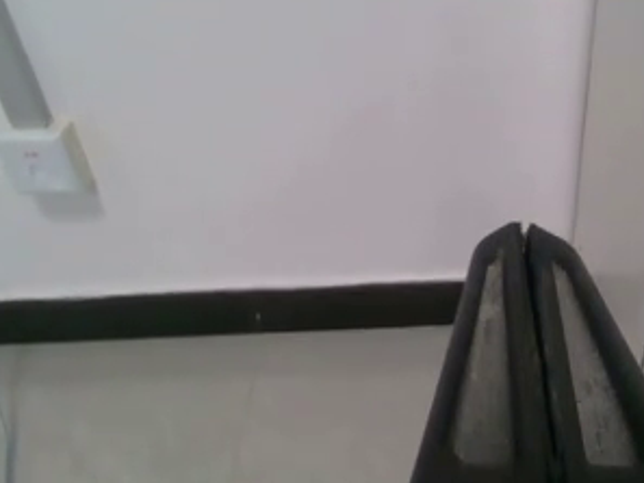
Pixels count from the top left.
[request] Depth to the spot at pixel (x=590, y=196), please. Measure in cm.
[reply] 61.9 cm
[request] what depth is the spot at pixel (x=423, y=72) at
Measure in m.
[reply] 0.637 m
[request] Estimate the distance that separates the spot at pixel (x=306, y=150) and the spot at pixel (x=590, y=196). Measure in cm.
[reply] 27.1 cm
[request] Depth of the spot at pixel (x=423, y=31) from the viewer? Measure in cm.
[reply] 61.6 cm
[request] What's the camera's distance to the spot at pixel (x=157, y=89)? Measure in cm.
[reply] 67.5 cm
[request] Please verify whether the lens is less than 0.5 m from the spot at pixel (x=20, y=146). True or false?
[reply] False
